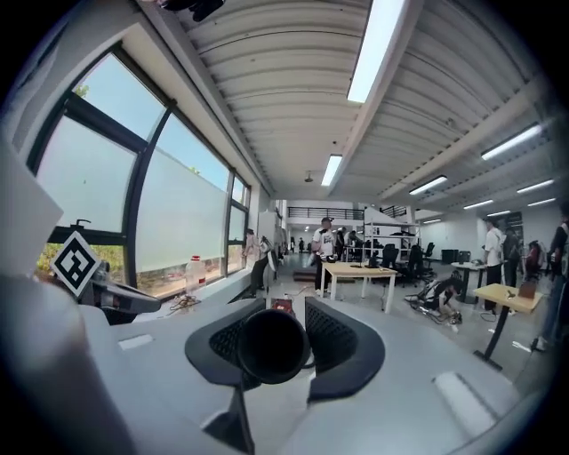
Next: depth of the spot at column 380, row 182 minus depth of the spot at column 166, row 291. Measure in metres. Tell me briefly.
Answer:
1.90 metres farther.
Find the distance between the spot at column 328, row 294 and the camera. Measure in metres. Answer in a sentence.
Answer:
It's 2.65 metres away.
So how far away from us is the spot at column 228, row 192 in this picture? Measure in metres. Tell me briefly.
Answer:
Close to 2.44 metres.
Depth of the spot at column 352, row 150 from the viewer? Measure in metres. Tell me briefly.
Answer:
Maybe 1.87 metres.
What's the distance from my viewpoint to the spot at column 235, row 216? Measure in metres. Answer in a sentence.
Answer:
It's roughly 2.82 metres from the lens.
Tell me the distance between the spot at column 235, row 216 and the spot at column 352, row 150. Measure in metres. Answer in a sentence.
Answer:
It's about 2.59 metres.
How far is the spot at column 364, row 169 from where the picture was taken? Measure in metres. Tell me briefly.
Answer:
2.67 metres from the camera.
